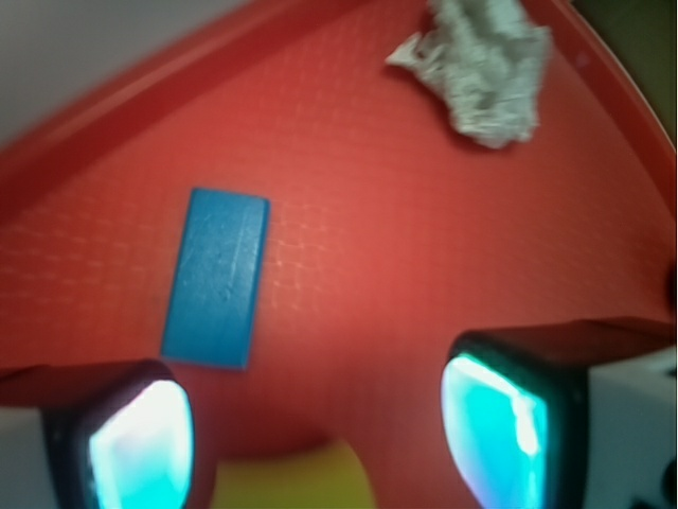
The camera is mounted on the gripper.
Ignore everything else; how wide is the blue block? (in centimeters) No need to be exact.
3 centimetres
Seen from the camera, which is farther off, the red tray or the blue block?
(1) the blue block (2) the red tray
2
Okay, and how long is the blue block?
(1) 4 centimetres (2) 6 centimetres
2
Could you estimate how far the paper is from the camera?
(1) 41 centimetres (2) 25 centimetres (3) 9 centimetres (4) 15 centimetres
4
